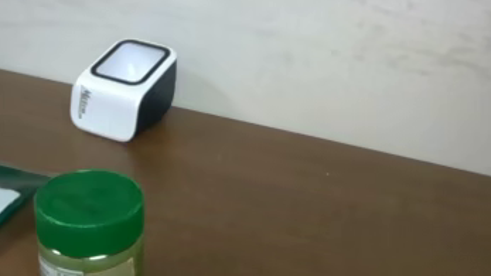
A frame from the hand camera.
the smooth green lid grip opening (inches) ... 2.5
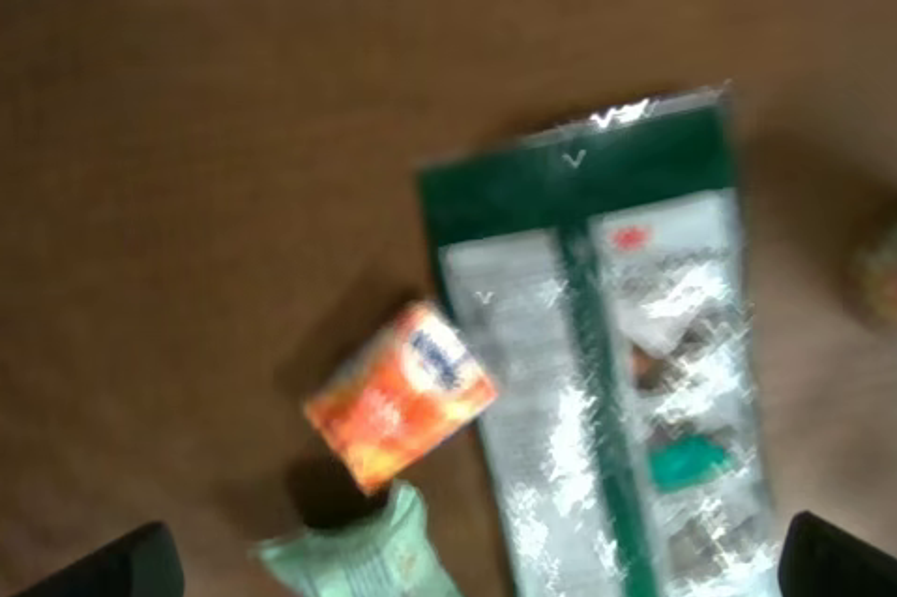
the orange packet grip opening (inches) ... 2.8
